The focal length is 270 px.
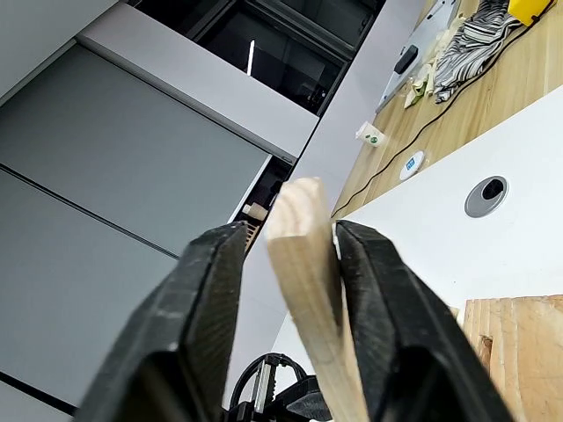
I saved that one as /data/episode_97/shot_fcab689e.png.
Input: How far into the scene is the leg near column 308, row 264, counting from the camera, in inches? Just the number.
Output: 3.0
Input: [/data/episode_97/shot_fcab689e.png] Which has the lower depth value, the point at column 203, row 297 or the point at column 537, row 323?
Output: point at column 203, row 297
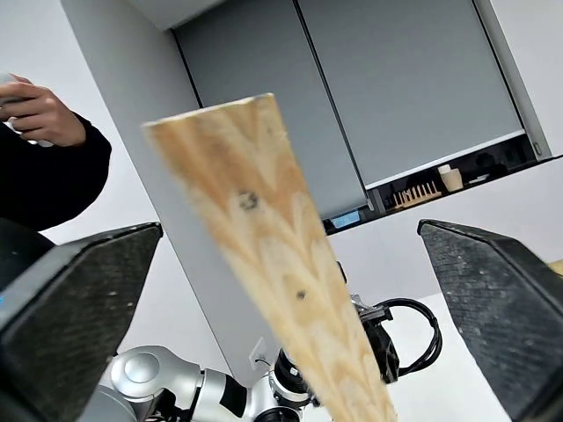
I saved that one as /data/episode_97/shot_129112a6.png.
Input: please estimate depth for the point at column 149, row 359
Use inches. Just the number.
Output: 13.5
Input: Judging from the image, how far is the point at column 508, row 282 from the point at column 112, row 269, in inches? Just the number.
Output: 3.7
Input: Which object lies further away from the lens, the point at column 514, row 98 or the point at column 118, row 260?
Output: point at column 514, row 98
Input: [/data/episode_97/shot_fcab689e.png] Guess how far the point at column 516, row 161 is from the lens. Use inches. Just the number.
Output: 12.4
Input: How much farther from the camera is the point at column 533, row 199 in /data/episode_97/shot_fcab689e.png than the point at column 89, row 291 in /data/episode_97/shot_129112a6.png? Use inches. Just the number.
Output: 8.3
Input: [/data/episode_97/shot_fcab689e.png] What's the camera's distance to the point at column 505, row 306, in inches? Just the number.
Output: 8.4
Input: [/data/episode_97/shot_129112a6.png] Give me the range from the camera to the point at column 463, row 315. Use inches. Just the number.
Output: 3.1
